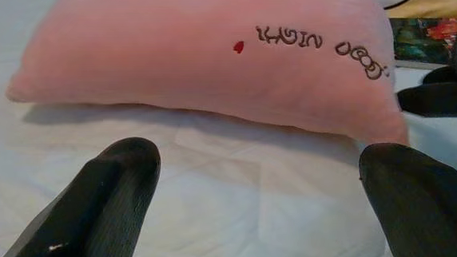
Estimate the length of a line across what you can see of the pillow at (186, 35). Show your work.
True span ≈ 32.3 cm
Edge pixels: (45, 18), (392, 60)
Apparent span = √((392 - 45)² + (60 - 18)²) = 350 px
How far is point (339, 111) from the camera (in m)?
0.288
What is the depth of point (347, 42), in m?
0.265
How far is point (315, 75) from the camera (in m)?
0.272
